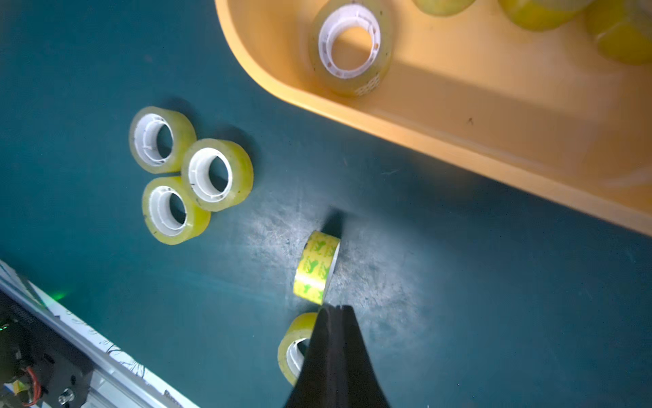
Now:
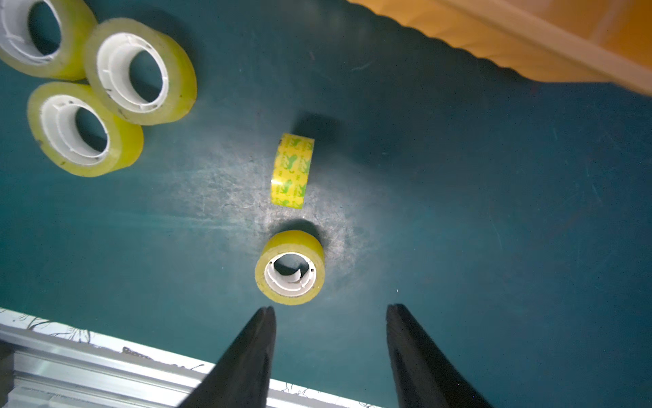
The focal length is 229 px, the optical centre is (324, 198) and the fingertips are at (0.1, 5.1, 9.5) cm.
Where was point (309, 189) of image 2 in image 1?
[335, 278]
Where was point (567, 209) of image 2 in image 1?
out of view
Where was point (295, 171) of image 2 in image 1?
[315, 276]
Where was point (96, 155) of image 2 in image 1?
[177, 228]
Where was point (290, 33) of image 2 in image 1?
[329, 144]
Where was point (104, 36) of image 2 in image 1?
[196, 149]
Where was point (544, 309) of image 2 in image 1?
out of view
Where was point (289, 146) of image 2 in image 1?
[313, 251]
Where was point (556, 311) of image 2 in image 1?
out of view
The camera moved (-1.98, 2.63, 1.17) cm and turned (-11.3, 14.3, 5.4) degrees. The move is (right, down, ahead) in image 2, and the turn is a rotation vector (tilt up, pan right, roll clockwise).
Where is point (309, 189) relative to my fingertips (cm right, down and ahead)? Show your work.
Match in image 1: (335, 278)
Lens distortion: small, but non-square pixels can throw off triangulation
Estimated depth ≈ 16.1 cm
Right of the camera = (x - centre x) * depth / focal length = (309 - 324) * 16.1 / 229 = -1.1 cm
Down from the camera = (y - centre y) * depth / focal length = (189 - 198) * 16.1 / 229 = -0.6 cm
Offset = (right, down, depth) - fingertips = (-1.1, -0.6, 16.1) - (0.1, 5.1, 9.5) = (-1.2, -5.7, 6.6) cm
Is that point where the fingertips would close? no
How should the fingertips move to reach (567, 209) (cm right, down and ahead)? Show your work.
Match in image 1: out of view, so can't triangulate
Estimated depth ≈ 17.5 cm
Right of the camera = (x - centre x) * depth / focal length = (567 - 324) * 17.5 / 229 = 18.6 cm
Down from the camera = (y - centre y) * depth / focal length = (209 - 198) * 17.5 / 229 = 0.8 cm
Offset = (right, down, depth) - fingertips = (18.6, 0.8, 17.5) - (0.1, 5.1, 9.5) = (18.5, -4.3, 8.0) cm
Is that point where the fingertips would close? no
